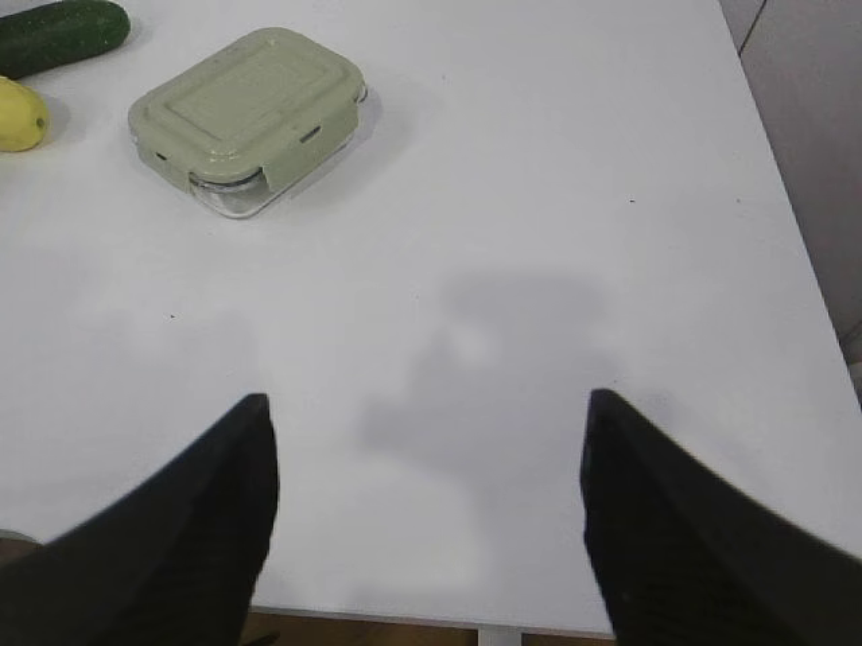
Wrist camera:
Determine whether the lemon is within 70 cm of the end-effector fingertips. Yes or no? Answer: Yes
